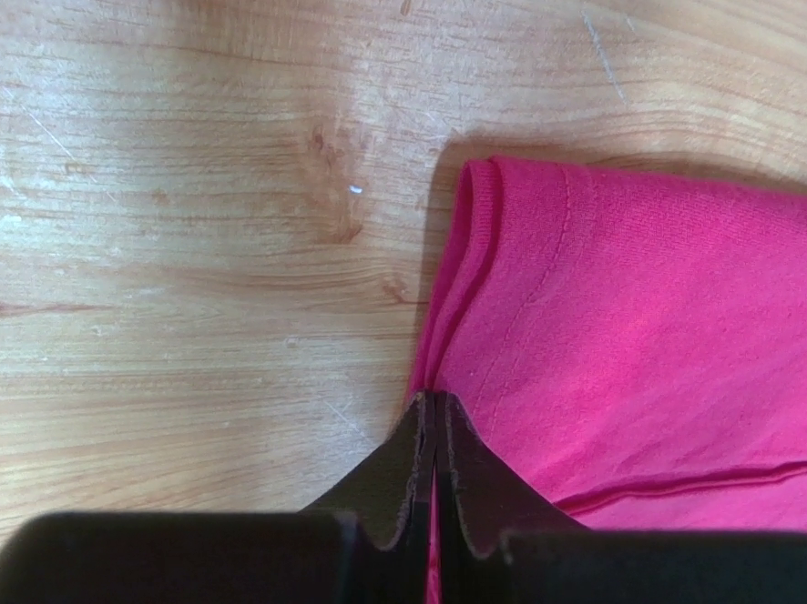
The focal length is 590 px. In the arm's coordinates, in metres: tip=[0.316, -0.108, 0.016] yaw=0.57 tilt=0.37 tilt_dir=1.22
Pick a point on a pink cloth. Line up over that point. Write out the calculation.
Pink cloth: pixel (720, 348)
Going straight down, the gripper lands at: (428, 389)
Gap right in the image ≈ 0.089 m
Gap up in the image ≈ -0.004 m
Image right, in the arm's axes = (cos(yaw), sin(yaw)) = (cos(0.57), sin(0.57)) = (0.842, 0.540)
Image up, in the arm's axes = (-sin(yaw), cos(yaw)) = (-0.540, 0.842)
Move = gap right × image right + gap up × image up = 0.089 × (0.842, 0.540) + (-0.004) × (-0.540, 0.842) = (0.077, 0.045) m
Goal = tip + move = (0.316, -0.108) + (0.077, 0.045) = (0.393, -0.063) m
Length of the move = √(0.077² + 0.045²) = 0.089 m
Already lined up (within 0.02 m)? 0.089 ≥ 0.02, so no
